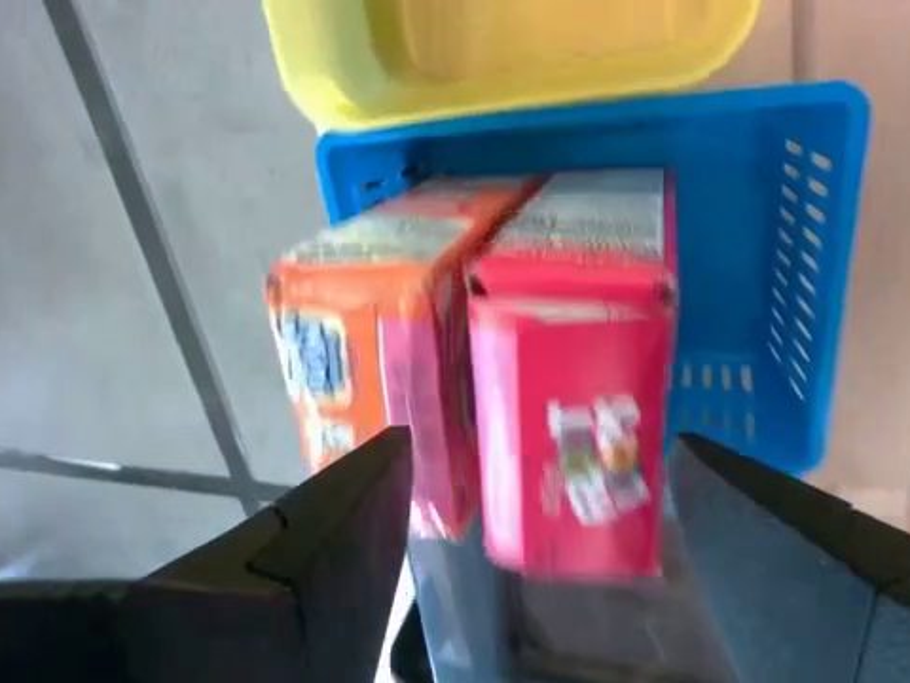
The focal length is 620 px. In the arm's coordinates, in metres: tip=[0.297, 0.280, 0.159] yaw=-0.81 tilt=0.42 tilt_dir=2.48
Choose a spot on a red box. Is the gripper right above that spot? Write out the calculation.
Red box: pixel (575, 410)
Where the gripper would land: (563, 424)
Offset right in the picture ≈ 0.001 m
Offset up in the picture ≈ 0.003 m
Picture right, in the arm's axes = (cos(yaw), sin(yaw)) = (cos(-0.81), sin(-0.81)) = (0.689, -0.724)
Picture up, in the arm's axes = (-sin(yaw), cos(yaw)) = (0.724, 0.689)
Move = offset right × picture right + offset up × picture up = 0.001 × (0.689, -0.724) + 0.003 × (0.724, 0.689) = (0.003, 0.001) m
Target = tip + move = (0.297, 0.280) + (0.003, 0.001) = (0.300, 0.281) m
Distance to move = √(0.003² + 0.001²) = 0.003 m
Lined up (within 0.02 m)? 0.003 < 0.02, so yes
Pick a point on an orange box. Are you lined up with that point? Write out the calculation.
Orange box: pixel (349, 380)
Where the gripper would land: (563, 424)
Offset right in the picture ≈ -0.048 m
Offset up in the picture ≈ 0.002 m
Picture right, in the arm's axes = (cos(yaw), sin(yaw)) = (cos(-0.81), sin(-0.81)) = (0.689, -0.724)
Picture up, in the arm's axes = (-sin(yaw), cos(yaw)) = (0.724, 0.689)
Move = offset right × picture right + offset up × picture up = -0.048 × (0.689, -0.724) + 0.002 × (0.724, 0.689) = (-0.032, 0.036) m
Target = tip + move = (0.297, 0.280) + (-0.032, 0.036) = (0.265, 0.316) m
Distance to move = √((-0.032)² + 0.036²) = 0.048 m
Lined up (within 0.02 m)? 0.048 ≥ 0.02, so no
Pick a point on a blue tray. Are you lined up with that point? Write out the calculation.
Blue tray: pixel (785, 226)
Where the gripper would land: (563, 424)
Offset right in the picture ≈ 0.037 m
Offset up in the picture ≈ 0.019 m
Picture right, in the arm's axes = (cos(yaw), sin(yaw)) = (cos(-0.81), sin(-0.81)) = (0.689, -0.724)
Picture up, in the arm's axes = (-sin(yaw), cos(yaw)) = (0.724, 0.689)
Move = offset right × picture right + offset up × picture up = 0.037 × (0.689, -0.724) + 0.019 × (0.724, 0.689) = (0.039, -0.014) m
Target = tip + move = (0.297, 0.280) + (0.039, -0.014) = (0.336, 0.266) m
Distance to move = √(0.039² + (-0.014)²) = 0.041 m
Lined up (within 0.02 m)? 0.041 ≥ 0.02, so no
